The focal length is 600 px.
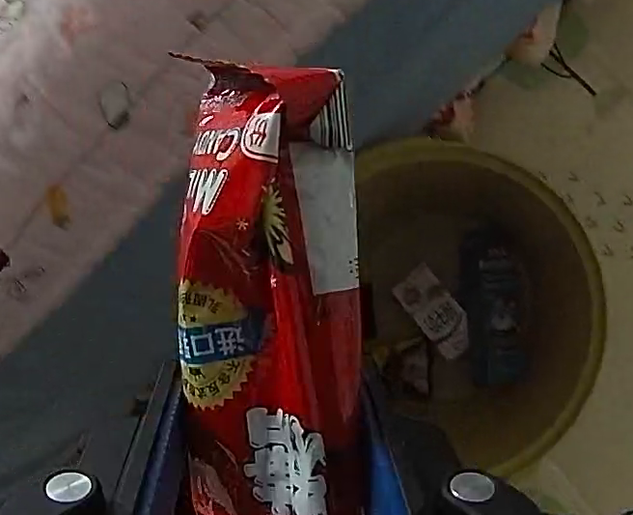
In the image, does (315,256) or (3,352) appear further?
(3,352)

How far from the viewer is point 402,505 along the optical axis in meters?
0.079

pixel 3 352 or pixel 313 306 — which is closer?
pixel 313 306

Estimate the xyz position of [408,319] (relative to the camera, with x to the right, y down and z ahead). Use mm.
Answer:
(111, 74, 702)

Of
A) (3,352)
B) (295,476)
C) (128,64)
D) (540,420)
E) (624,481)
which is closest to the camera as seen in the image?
(295,476)

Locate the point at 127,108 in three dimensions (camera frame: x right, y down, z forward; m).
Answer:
(-0.088, -0.070, 0.263)

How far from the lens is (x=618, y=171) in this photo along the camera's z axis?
666mm

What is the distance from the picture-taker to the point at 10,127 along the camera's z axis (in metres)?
0.260

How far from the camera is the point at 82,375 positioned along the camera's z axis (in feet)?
1.473

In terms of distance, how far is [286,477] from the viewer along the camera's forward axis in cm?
9.5

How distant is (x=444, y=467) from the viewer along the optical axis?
0.295 feet

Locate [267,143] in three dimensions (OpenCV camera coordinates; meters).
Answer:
(-0.008, -0.019, 0.098)

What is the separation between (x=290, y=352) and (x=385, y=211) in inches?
21.58

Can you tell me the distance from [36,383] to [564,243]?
0.432m

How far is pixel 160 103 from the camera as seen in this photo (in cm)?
26.6

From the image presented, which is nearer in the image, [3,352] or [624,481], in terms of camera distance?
[3,352]

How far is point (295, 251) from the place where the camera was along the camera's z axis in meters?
0.099

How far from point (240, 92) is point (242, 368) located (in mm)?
51

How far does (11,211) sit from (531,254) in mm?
530

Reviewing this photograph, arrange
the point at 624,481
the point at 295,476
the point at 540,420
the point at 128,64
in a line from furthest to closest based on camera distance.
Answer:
the point at 624,481, the point at 540,420, the point at 128,64, the point at 295,476

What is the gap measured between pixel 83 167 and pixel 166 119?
0.048m

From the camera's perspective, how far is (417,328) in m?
0.698
